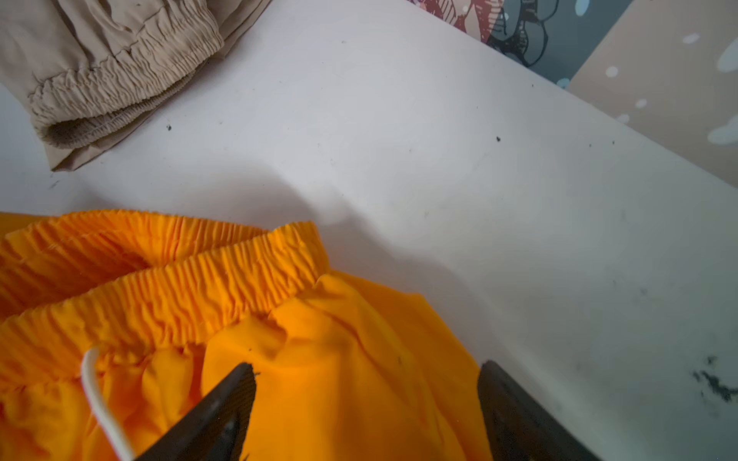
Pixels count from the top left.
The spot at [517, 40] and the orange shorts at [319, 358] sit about 31.0 centimetres from each other.
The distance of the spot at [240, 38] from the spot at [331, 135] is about 15.3 centimetres.
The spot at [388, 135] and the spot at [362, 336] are 16.4 centimetres apart.
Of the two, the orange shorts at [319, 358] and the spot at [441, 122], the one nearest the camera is the orange shorts at [319, 358].
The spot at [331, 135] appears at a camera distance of 23.5 centimetres.
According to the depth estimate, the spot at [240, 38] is 27.3 centimetres from the camera.
